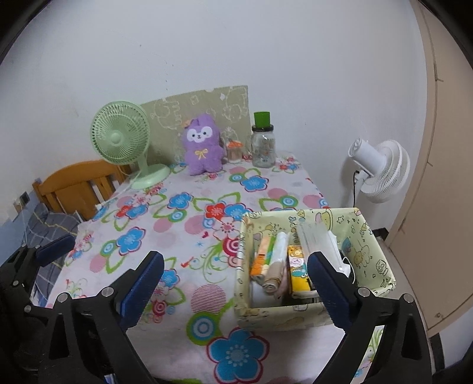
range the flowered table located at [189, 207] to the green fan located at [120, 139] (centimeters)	30.3
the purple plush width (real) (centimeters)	13.1
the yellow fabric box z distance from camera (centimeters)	21.4
